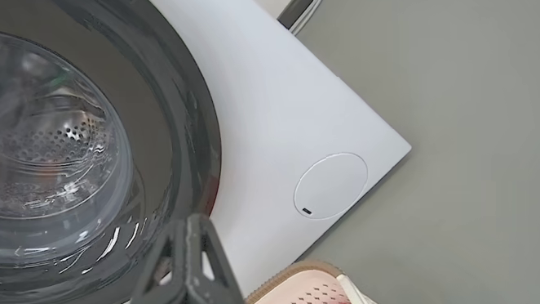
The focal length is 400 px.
1. Tell me the distance from the viewpoint to the spot at pixel (128, 254). I need it in centimetres.
49.3
2. Tell me the distance from the viewpoint to the spot at pixel (497, 298). I need it in centimetres.
46.3
3. Tell me the distance from the viewpoint to the spot at pixel (112, 7). I need it in centimetres.
33.2
4. Tell me the distance from the viewpoint to the spot at pixel (329, 234). I need it in centimetres.
64.4
5. Tell me the distance from the viewpoint to the spot at pixel (484, 279). I need it in centimetres.
48.0
6. Tell me the distance from the viewpoint to the spot at pixel (115, 268). I need it in centimetres.
49.6
7. The spot at pixel (42, 161) — depth, in centimetres?
45.1
